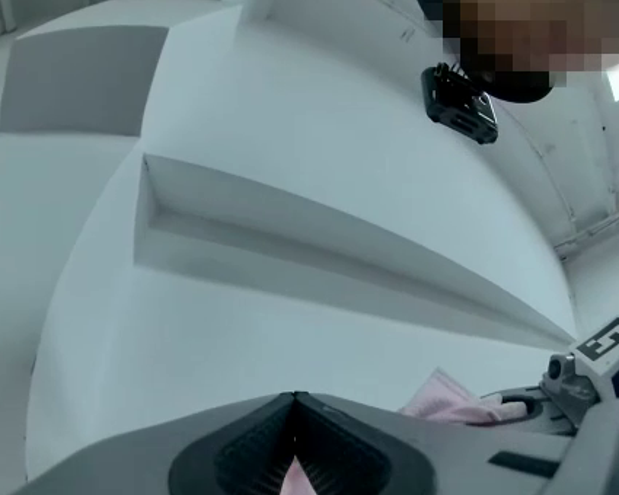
Input: How much extra distance from the camera does the point at (226, 274) have compared with the point at (342, 431)?
Output: 384 mm
Input: Which is closer to the camera if you compare the point at (144, 421) and the point at (379, 358)?
Output: the point at (144, 421)
Input: What's the depth of the point at (395, 245) in this frame?
Output: 533 mm
